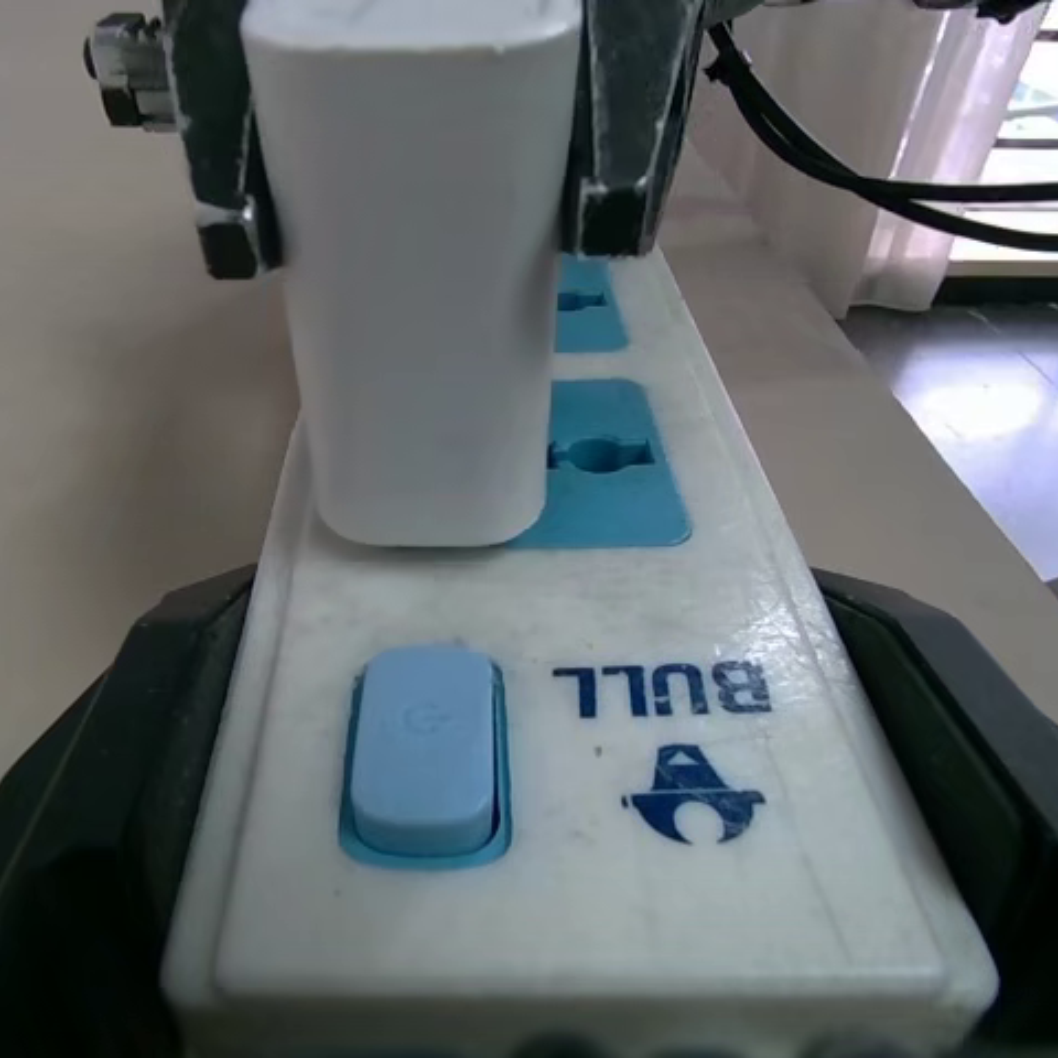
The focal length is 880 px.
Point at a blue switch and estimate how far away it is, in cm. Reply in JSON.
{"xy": [424, 750], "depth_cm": 6.9}
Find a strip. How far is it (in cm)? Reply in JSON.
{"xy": [657, 728], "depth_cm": 7.3}
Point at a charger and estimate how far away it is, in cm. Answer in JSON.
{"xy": [411, 287], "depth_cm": 7.0}
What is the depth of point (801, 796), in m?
0.068
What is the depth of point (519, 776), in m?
0.071
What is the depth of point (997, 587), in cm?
13.9
